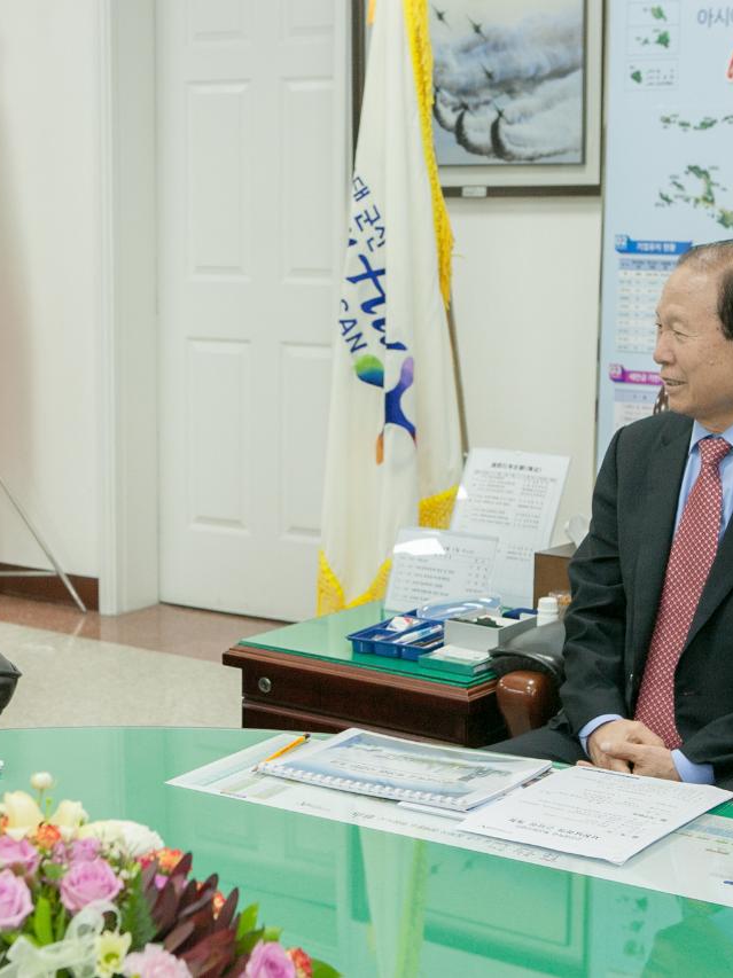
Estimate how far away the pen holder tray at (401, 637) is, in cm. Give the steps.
Opposite edges: (349, 635), (441, 645)
True size ≈ 17.6 cm
Size in the image = sqrt((441 - 349)^2 + (645 - 635)^2) = 93 px
Focal length ≈ 1620 px
Depth = focal length * true size / size in the image = 1620 * 17.6 / 93 = 306.6 cm
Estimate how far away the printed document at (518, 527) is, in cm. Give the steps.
Opposite edges: (541, 453), (503, 604)
True size ≈ 32.3 cm
Size in the image = sqrt((541 - 503)^2 + (604 - 453)^2) = 156 px
Depth = focal length * true size / size in the image = 1620 * 32.3 / 156 = 335.4 cm
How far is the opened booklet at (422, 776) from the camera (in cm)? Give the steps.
Opposite edges: (257, 770), (551, 765)
True size ≈ 36.9 cm
Size in the image = sqrt((551 - 257)^2 + (770 - 765)^2) = 294 px
Depth = focal length * true size / size in the image = 1620 * 36.9 / 294 = 203.3 cm
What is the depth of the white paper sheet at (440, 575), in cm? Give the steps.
Opposite edges: (390, 570), (494, 570)
True size ≈ 21.2 cm
Size in the image = 494 - 390 = 104 px
Depth = focal length * true size / size in the image = 1620 * 21.2 / 104 = 330.2 cm
